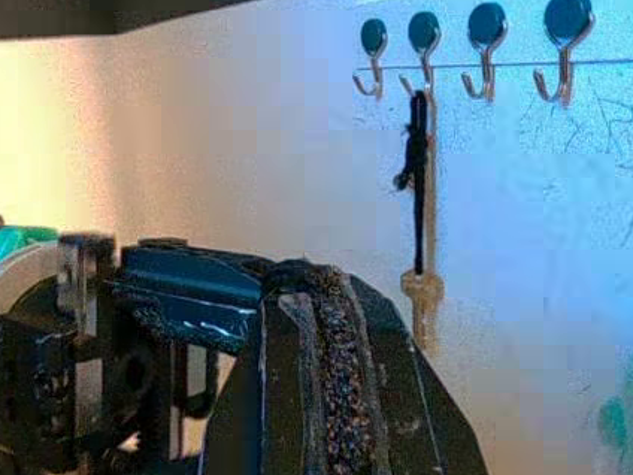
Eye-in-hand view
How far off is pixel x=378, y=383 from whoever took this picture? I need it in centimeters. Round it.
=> 8 cm.
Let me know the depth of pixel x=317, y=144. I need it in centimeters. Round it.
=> 41 cm.
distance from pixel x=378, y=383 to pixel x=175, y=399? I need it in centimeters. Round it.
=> 10 cm.
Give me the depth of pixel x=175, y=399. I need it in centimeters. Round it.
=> 16 cm.
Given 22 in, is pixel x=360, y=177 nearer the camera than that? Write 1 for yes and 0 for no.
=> 1
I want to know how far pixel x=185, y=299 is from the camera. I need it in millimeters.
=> 129 mm.
